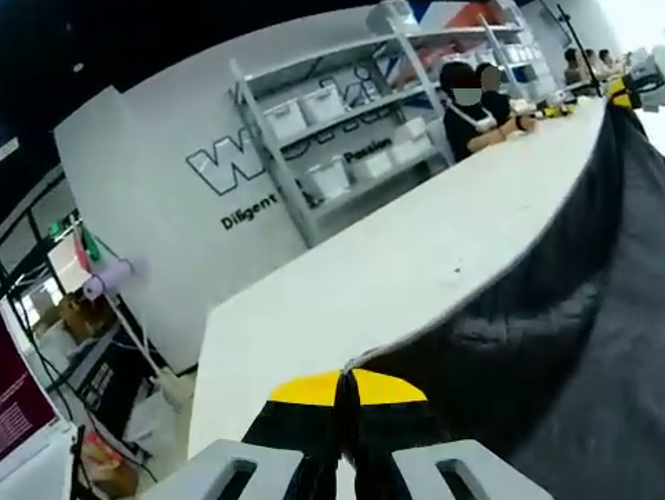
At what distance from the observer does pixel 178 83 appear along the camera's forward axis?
211.0 cm

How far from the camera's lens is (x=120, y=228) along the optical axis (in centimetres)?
196.8

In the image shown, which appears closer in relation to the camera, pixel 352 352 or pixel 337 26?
pixel 352 352

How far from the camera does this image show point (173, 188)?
2.190 meters

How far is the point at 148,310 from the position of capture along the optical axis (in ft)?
6.869

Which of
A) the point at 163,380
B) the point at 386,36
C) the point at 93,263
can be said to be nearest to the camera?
the point at 93,263

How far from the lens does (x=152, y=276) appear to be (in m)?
2.105

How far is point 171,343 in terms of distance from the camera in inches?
86.45

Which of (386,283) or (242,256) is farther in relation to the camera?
(242,256)

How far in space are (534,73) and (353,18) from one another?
118.38 inches

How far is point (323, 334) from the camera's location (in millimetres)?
449

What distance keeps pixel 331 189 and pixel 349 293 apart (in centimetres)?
180.2

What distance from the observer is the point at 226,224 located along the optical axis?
2423mm

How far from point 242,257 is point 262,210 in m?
0.451

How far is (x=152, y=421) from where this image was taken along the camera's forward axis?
1.342m

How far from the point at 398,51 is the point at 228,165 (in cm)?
217.3

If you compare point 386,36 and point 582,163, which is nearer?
point 582,163

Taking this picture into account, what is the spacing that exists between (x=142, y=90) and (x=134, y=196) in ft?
3.337

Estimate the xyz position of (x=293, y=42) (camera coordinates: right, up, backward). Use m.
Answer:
(-0.422, 2.105, -2.417)

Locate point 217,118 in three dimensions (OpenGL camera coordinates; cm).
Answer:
(-104.0, 116.7, -228.6)

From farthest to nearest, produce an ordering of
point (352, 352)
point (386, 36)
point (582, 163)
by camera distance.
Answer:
point (386, 36)
point (582, 163)
point (352, 352)

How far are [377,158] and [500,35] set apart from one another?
124.96 inches

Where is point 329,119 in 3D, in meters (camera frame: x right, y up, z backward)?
(-0.031, 0.949, -1.987)
